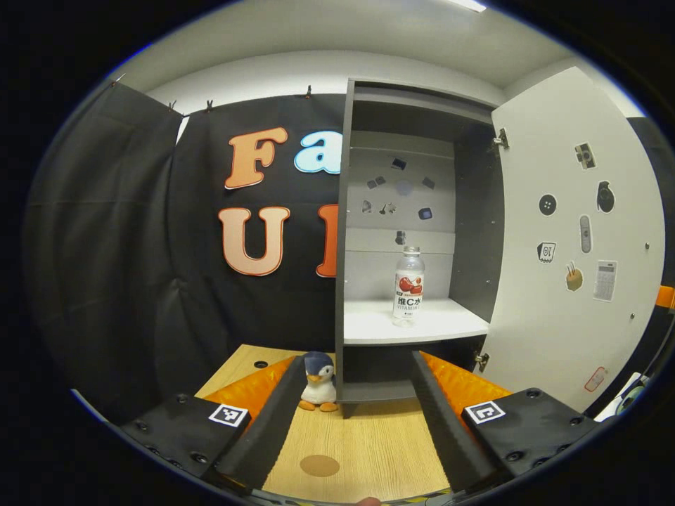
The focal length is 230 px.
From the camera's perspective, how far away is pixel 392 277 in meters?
0.690

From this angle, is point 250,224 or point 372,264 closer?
point 372,264

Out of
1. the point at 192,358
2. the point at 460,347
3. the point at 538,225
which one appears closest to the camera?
the point at 538,225

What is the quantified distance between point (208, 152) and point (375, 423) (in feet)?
4.402

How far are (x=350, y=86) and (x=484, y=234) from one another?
20.58 inches

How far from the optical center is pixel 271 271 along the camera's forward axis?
88.8cm

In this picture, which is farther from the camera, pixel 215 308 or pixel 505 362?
pixel 215 308

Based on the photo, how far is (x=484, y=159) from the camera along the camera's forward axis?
0.467m

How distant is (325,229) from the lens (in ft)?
2.826

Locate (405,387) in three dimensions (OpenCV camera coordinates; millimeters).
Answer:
(165, 395, 470)

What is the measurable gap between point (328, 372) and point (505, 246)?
56.1 centimetres

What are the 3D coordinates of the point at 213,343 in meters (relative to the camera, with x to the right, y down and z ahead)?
(-0.635, 0.502, 0.930)

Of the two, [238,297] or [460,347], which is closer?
[460,347]

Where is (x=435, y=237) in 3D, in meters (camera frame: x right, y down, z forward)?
(0.308, -0.056, 0.670)

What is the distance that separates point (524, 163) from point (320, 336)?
0.982 meters

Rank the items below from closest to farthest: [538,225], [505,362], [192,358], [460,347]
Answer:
[538,225]
[505,362]
[460,347]
[192,358]

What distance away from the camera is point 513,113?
0.934ft

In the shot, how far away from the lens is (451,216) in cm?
66.9

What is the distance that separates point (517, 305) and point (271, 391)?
0.462m

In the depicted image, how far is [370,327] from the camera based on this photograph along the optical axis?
0.472m

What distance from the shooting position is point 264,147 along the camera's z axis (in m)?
0.843

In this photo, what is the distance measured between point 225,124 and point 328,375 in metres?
1.221

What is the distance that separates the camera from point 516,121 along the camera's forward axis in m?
0.287
